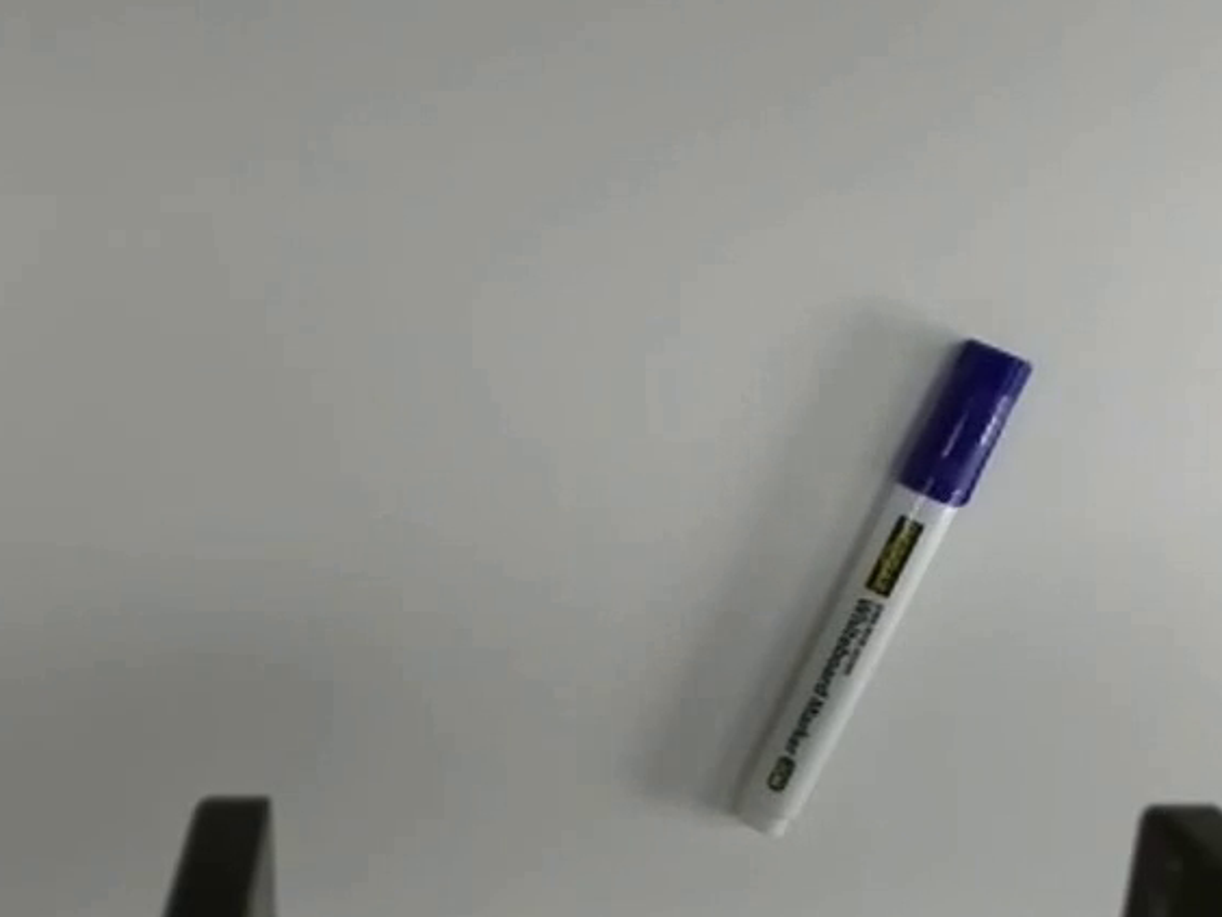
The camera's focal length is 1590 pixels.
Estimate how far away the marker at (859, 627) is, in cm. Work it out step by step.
Actual size: about 13.1 cm
Endpoints: (759, 826), (1000, 351)
Size in pixels = sqrt((1000 - 759)^2 + (826 - 351)^2) = 533 px
Distance = focal length * actual size / size in pixels = 1590 * 13.1 / 533 = 39.1 cm
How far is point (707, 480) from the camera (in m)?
0.386
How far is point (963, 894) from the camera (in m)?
0.445
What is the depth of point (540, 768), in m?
0.407
